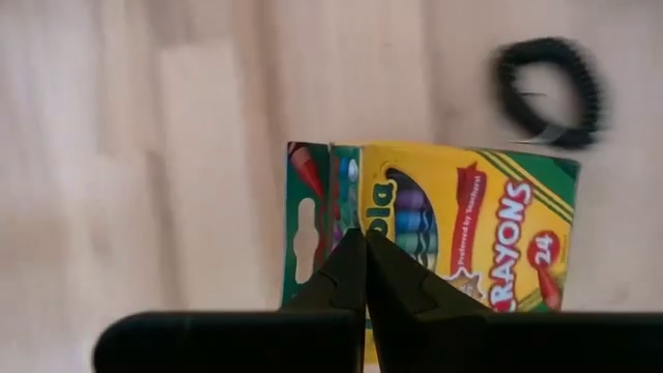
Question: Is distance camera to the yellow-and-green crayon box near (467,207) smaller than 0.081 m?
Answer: Nope

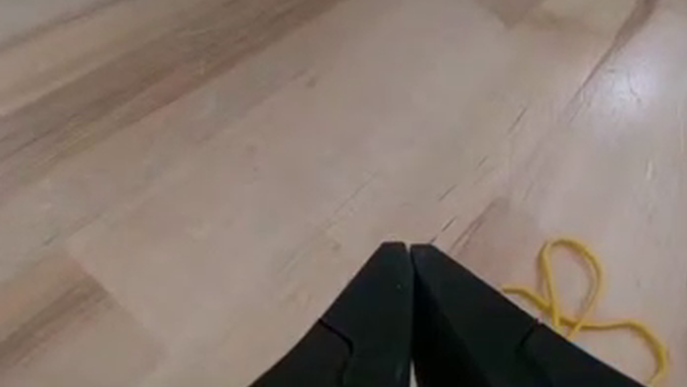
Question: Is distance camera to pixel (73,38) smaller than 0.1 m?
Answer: Nope

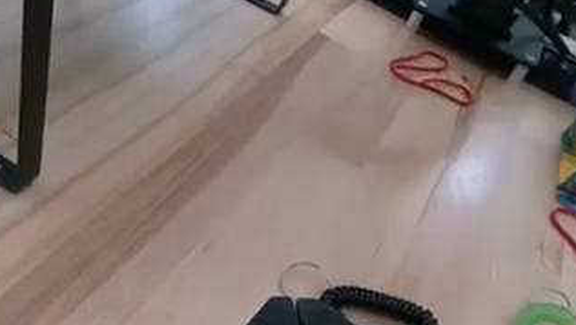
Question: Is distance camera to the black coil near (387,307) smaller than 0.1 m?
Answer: Nope

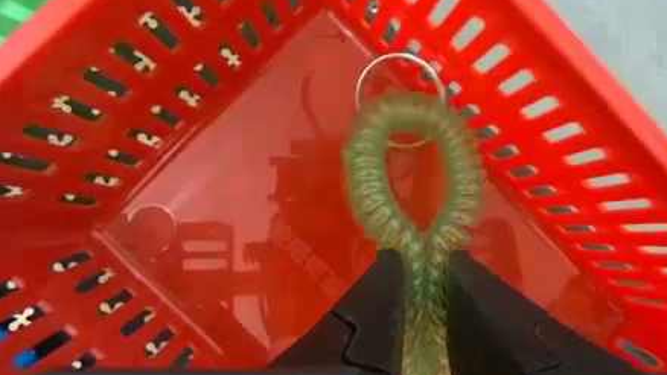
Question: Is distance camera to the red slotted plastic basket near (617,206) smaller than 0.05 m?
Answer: Nope

